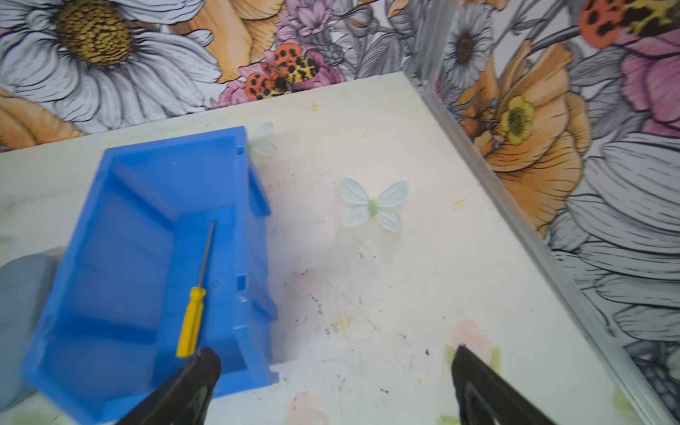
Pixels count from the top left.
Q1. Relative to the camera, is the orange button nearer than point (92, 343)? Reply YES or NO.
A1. I don't see an orange button.

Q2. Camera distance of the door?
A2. The camera can't see the door from here.

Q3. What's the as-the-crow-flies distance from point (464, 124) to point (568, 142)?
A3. 19.7 centimeters

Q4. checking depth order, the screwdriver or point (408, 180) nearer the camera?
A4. the screwdriver

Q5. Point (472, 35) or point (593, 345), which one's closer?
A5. point (593, 345)

